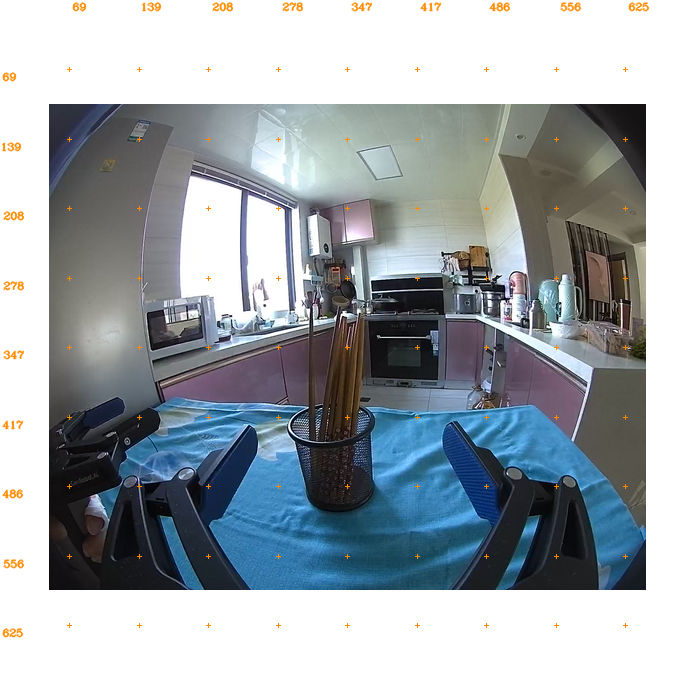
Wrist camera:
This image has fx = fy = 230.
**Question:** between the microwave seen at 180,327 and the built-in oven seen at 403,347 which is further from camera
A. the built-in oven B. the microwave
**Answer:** A.

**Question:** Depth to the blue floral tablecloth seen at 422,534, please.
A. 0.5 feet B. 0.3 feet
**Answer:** A.

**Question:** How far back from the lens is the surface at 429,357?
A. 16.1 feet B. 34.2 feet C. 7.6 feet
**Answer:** C.

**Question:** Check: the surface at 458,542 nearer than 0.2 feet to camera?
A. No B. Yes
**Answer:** A.

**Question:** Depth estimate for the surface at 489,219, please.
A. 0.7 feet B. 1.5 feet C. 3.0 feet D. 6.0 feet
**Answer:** D.

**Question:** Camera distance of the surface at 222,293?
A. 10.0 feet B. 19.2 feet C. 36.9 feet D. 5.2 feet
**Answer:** D.

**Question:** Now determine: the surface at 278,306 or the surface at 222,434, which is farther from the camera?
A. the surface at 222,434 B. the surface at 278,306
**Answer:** B.

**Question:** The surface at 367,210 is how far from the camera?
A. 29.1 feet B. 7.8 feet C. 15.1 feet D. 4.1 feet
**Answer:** B.

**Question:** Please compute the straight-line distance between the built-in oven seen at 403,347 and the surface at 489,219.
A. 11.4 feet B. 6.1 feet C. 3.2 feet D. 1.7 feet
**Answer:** B.

